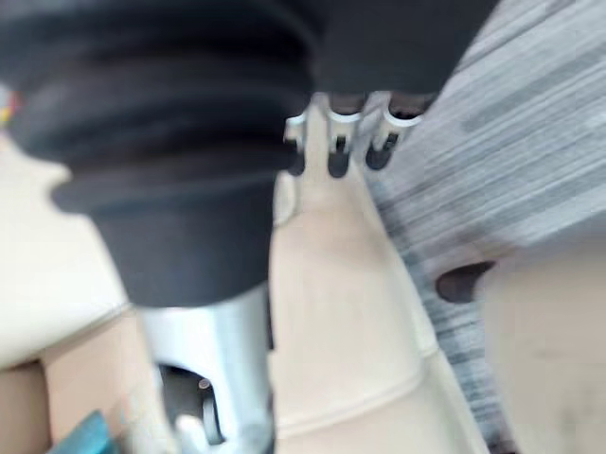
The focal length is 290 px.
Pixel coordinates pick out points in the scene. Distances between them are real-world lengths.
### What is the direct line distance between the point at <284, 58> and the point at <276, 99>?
Just about 0.7 cm.

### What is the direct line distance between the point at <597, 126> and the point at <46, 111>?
Just about 65.5 cm.

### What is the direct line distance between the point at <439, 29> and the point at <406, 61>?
Just about 1.0 cm.

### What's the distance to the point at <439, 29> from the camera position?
It's about 6.1 cm away.

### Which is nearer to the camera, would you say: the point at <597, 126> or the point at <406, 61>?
The point at <406, 61> is nearer the lens.

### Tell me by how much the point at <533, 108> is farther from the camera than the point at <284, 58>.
The point at <533, 108> sits 42.4 cm further back.

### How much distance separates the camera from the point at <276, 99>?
Looks like 5.0 cm.

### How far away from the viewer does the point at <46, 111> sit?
Maybe 4.0 cm.

